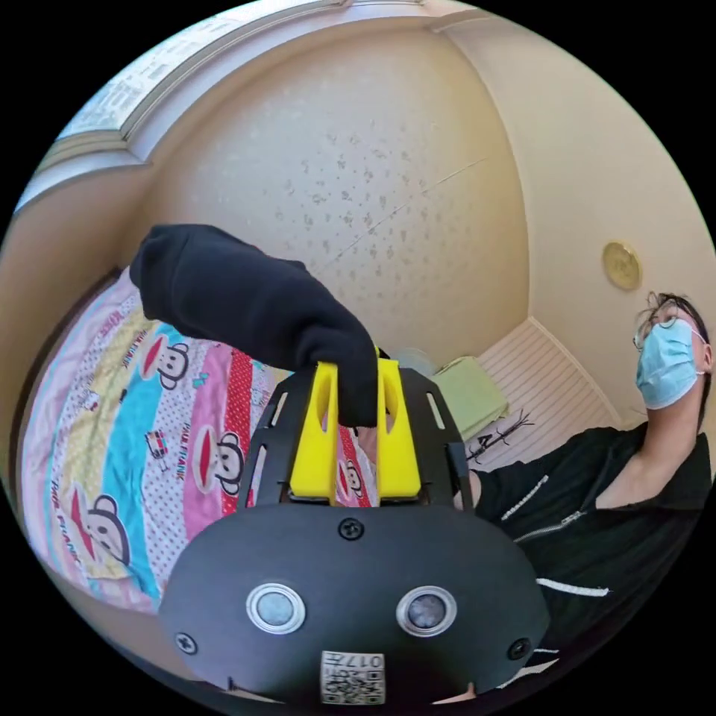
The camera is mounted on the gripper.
The real-world distance between the spot at 511,204 and the spot at 299,191 is approximately 1.90 m.
The spot at 511,204 has a depth from the camera of 1.33 m.
From the viewpoint of this photo, the spot at 344,203 is 1.16 m away.
The range offset of the spot at 488,300 beyond the spot at 299,191 is 1.19 m.
The depth at the spot at 462,235 is 1.52 m.
Measured in 3D, the distance from the spot at 488,300 to the spot at 462,235 is 1.00 m.
The spot at 365,180 is at a depth of 1.06 m.
